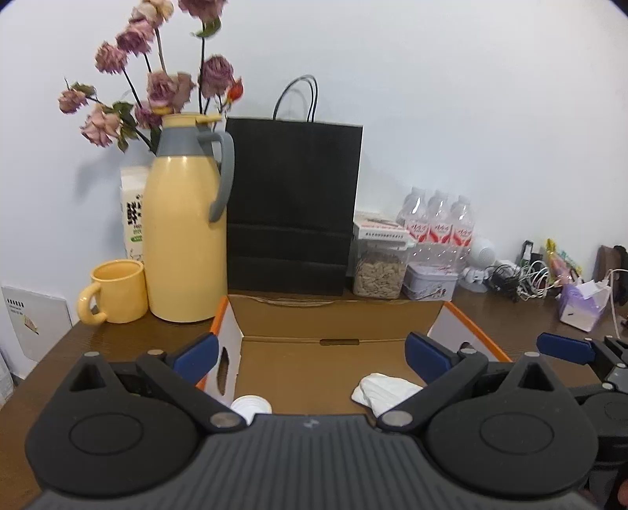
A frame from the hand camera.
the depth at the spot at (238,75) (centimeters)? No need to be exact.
53 cm
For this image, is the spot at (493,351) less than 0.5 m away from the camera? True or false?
true
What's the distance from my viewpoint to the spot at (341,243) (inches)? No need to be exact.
22 in
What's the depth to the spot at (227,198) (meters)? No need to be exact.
0.38 m
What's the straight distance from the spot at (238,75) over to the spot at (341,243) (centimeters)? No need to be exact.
43 cm
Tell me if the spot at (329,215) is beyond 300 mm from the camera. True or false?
true
